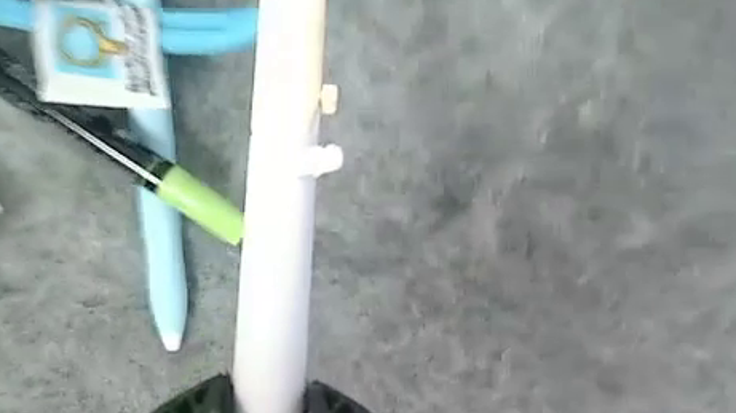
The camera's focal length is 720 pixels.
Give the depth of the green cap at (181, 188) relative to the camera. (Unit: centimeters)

18.7 cm

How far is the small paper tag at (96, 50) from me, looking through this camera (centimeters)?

17.5 cm

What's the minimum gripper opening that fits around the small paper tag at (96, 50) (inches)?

1.2 in

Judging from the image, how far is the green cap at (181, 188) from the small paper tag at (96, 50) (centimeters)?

3.9 cm

